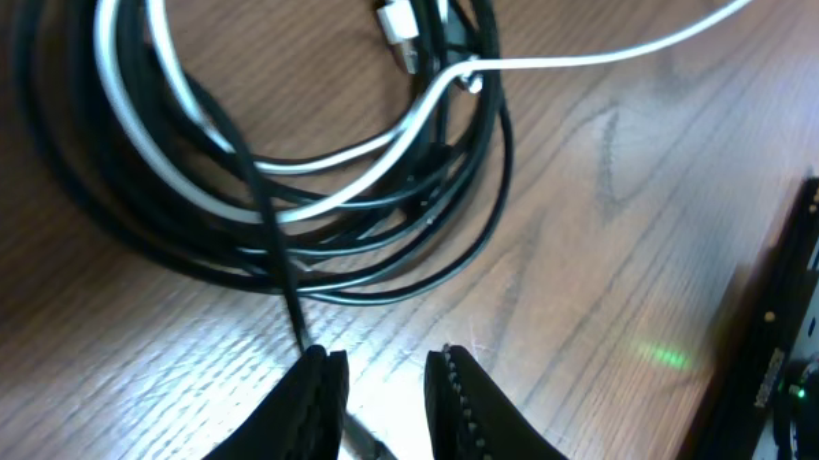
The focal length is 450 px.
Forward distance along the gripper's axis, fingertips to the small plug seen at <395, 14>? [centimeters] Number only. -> 10.7
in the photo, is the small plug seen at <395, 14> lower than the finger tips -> no
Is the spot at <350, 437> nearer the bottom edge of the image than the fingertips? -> yes
